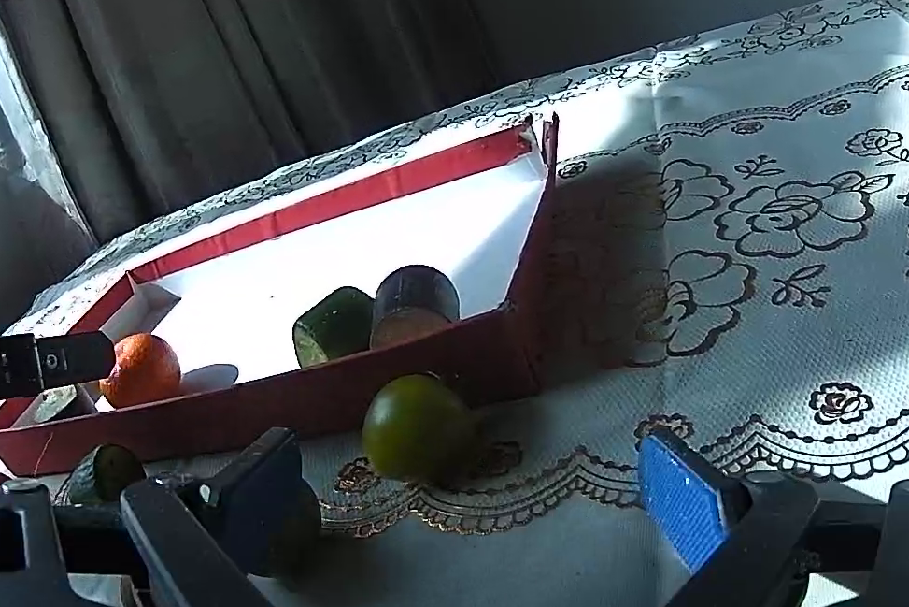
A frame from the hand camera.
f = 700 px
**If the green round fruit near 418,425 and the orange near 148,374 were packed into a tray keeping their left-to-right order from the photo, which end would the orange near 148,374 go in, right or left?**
Left.

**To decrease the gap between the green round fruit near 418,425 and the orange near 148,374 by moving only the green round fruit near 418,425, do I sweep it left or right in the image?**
Left.

